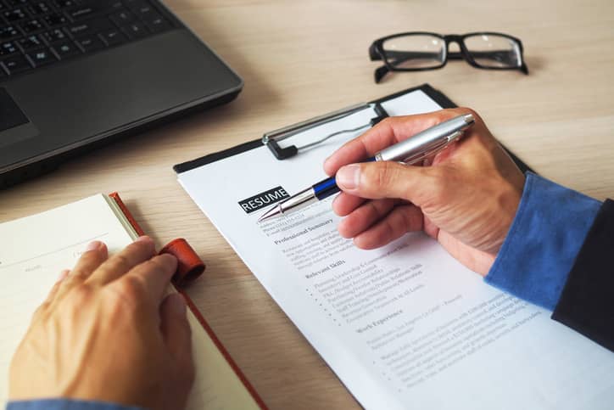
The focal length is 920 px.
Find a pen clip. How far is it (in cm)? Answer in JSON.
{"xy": [432, 149], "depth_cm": 56.4}
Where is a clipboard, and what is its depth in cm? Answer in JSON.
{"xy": [328, 119], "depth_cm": 65.3}
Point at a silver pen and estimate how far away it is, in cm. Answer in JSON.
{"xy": [390, 153], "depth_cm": 56.3}
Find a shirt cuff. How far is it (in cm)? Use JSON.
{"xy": [542, 242], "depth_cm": 53.8}
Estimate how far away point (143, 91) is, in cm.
63.2
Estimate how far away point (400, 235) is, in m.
0.576
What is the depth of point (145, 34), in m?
0.677
